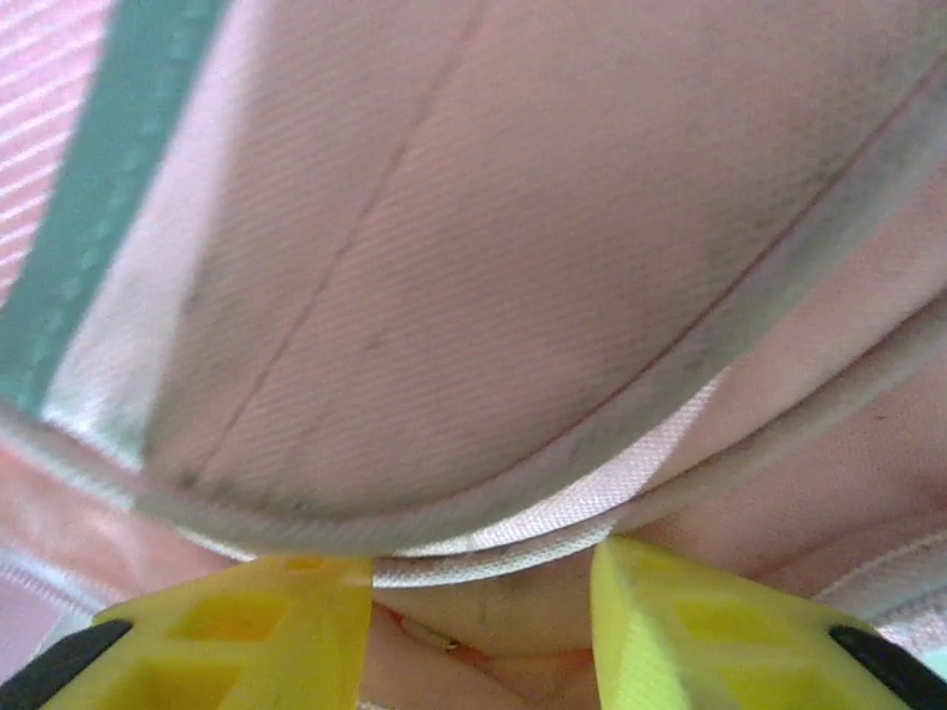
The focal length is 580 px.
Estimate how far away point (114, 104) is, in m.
0.068
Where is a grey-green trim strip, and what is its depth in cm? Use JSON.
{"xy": [159, 37], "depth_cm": 6.7}
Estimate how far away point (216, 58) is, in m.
0.070
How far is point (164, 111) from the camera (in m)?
0.069
